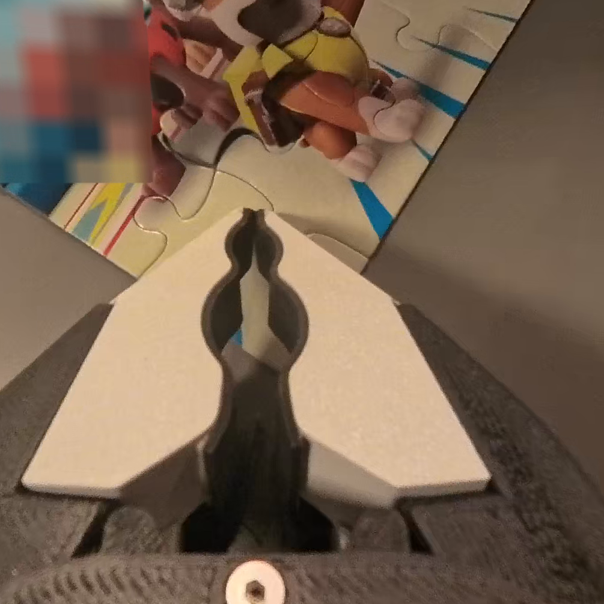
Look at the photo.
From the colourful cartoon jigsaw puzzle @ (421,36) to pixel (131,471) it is 17 cm.
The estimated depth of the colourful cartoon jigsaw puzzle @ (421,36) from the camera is 17 cm.
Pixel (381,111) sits 16 cm from the camera.
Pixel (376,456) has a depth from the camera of 7 cm.
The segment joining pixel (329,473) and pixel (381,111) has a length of 13 cm.
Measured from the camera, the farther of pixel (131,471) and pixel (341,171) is pixel (341,171).
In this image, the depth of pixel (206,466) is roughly 7 cm.
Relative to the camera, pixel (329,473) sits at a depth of 7 cm.
